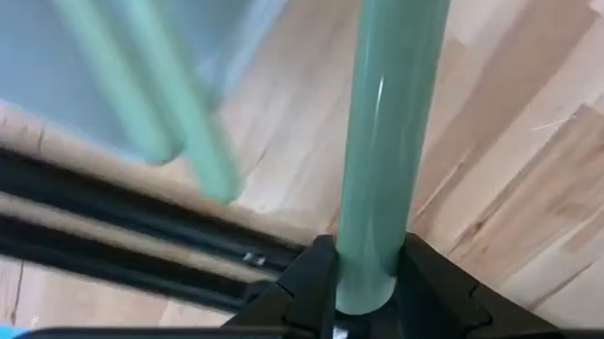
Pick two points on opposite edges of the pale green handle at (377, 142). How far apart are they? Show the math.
Physical size ≈ 1.5 cm
Endpoints: (347, 137), (421, 150)
Size in pixels = √((421 - 347)² + (150 - 137)²) = 75 px
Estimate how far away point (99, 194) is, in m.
0.235
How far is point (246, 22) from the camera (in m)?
0.194
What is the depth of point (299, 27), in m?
0.198
